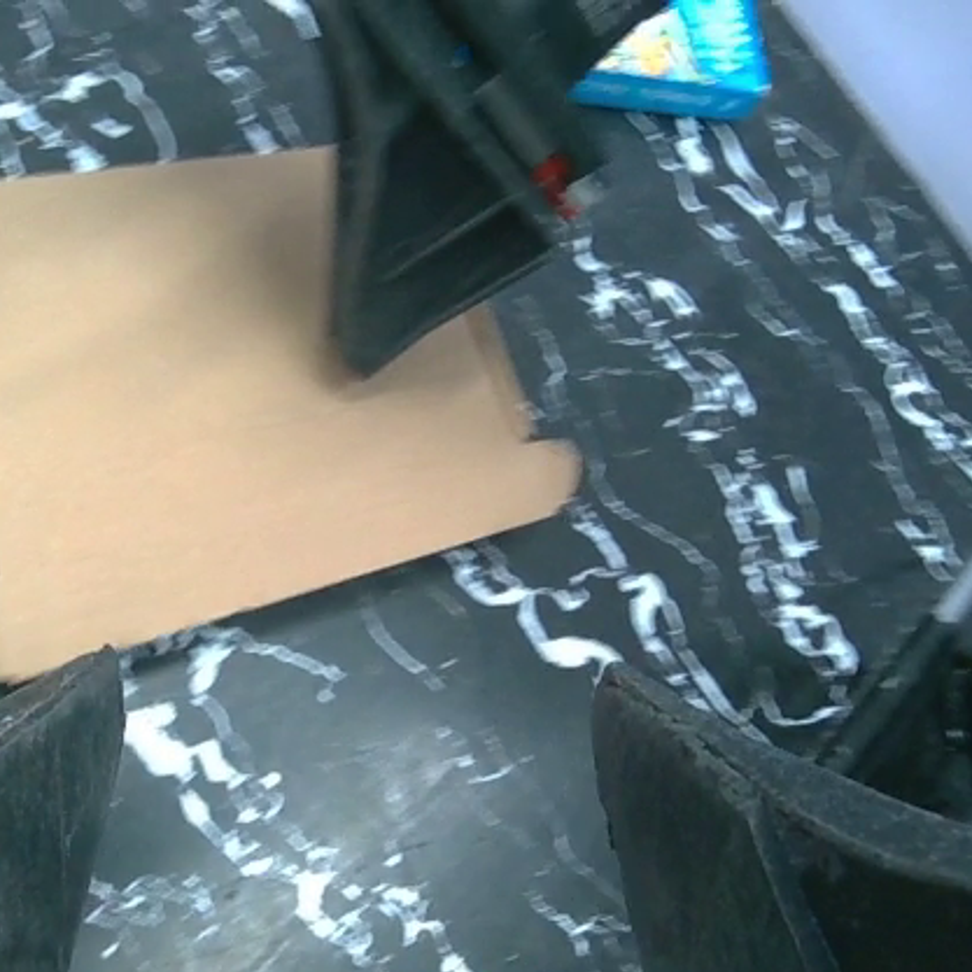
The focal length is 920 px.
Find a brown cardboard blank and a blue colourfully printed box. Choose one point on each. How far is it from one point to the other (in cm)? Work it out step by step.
Brown cardboard blank: at (159, 455), depth ≈ 29.8 cm
Blue colourfully printed box: at (693, 59), depth ≈ 44.4 cm
Gap across the image ≈ 31.2 cm
Depth gap = 44.4 − 29.8 = 14.6 cm
Distance = √(gap across the image² + depth gap²) = √(31.2² + 14.6²) = 34.4 cm
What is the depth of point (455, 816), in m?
0.33
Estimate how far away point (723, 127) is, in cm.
47.4
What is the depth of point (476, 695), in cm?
34.4
